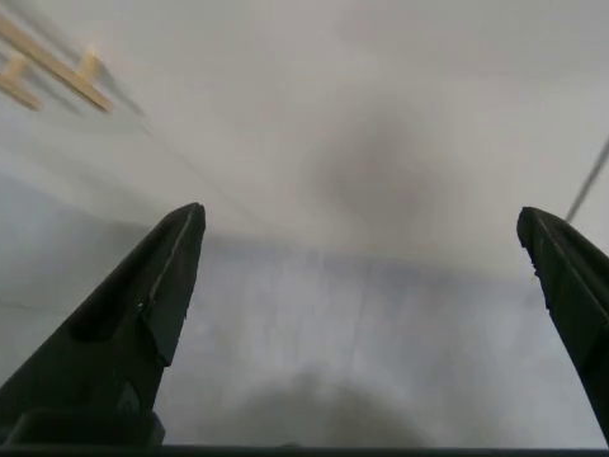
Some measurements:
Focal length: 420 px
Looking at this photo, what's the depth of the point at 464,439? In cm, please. about 65.3 cm
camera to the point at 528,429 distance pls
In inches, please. about 24.4 in
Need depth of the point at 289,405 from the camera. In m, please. about 0.774 m
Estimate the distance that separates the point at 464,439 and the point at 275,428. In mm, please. about 334 mm
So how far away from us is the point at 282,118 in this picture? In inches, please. about 13.2 in
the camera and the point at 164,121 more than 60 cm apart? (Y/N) N
